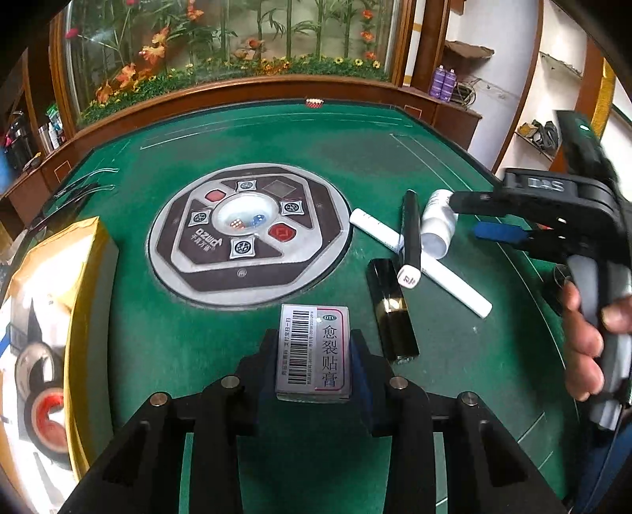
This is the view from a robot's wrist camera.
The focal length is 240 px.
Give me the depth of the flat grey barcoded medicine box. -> The depth is 3.7 in.
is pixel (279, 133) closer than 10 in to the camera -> No
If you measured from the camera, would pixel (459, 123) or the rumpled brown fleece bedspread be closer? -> This image doesn't seem to have a rumpled brown fleece bedspread in it.
